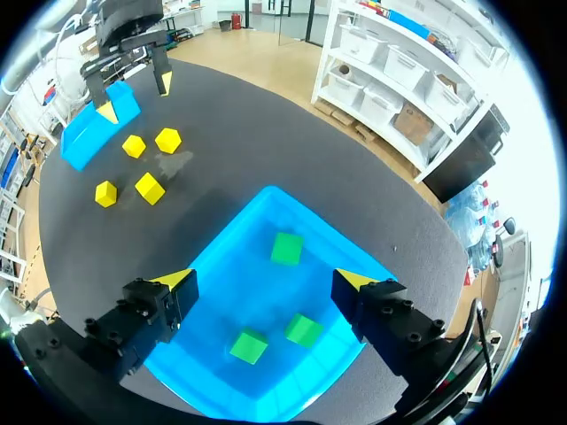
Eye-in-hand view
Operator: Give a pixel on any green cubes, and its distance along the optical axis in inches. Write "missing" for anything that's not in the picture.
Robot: (x=285, y=248), 7.7 inches
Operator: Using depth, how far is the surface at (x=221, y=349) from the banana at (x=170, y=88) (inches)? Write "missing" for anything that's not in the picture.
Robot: missing
